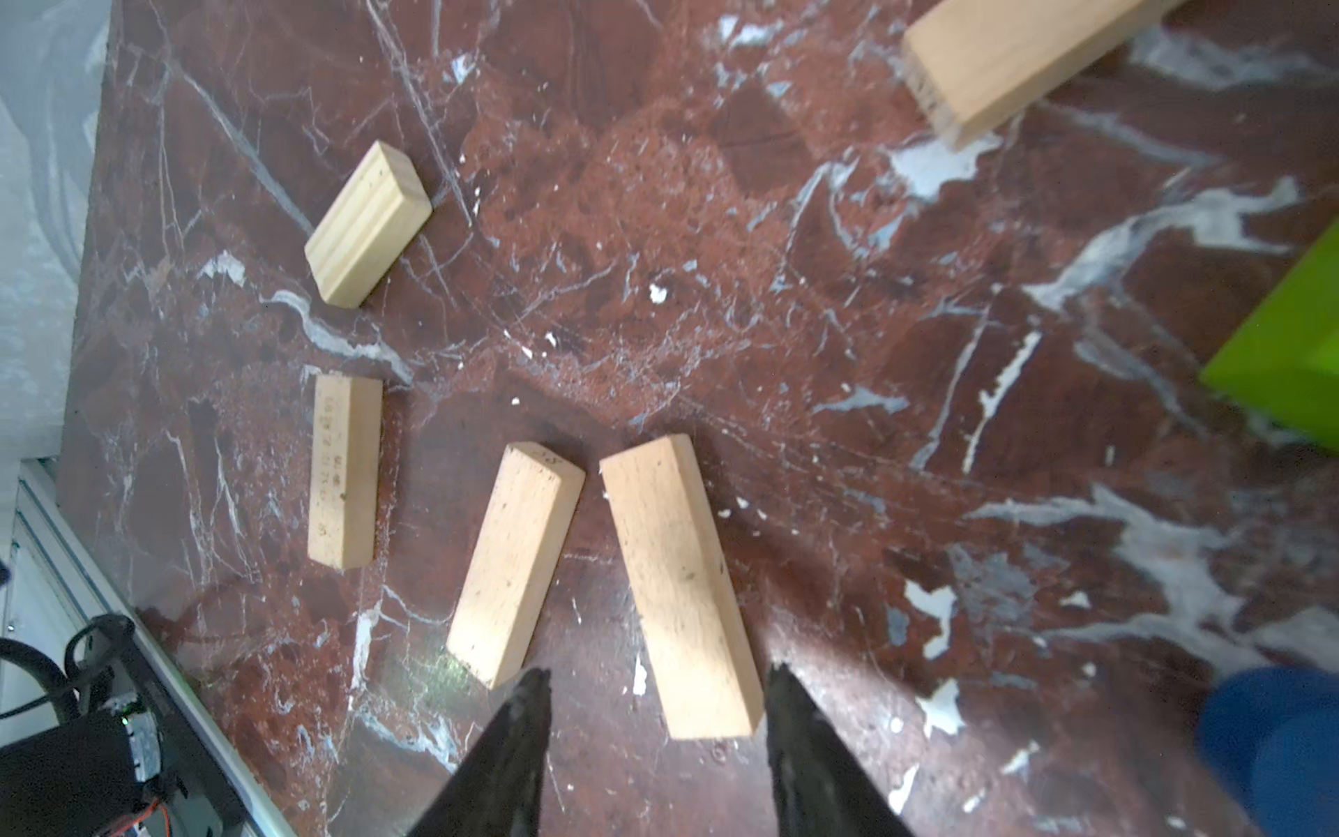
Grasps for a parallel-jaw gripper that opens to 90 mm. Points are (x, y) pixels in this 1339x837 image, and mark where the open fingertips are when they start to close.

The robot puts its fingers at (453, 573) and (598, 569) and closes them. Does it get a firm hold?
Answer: Yes

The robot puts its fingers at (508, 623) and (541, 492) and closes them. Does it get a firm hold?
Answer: No

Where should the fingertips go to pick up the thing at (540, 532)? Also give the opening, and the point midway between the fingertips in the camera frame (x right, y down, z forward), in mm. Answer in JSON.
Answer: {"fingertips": [[478, 525], [575, 596]], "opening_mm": 48, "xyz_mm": [-45, 45, 167]}

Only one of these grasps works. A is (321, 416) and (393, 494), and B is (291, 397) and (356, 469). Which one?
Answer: A

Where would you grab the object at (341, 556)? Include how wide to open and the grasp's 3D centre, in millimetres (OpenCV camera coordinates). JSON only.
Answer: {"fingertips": [[351, 574], [358, 360]], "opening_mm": 89, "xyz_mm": [-132, 19, 209]}

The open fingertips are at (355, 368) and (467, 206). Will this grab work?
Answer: No

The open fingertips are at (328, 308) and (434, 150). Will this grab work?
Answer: Yes

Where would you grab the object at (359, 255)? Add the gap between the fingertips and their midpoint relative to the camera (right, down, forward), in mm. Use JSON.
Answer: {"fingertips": [[342, 170], [419, 296]], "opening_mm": 77, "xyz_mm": [-116, -76, 201]}

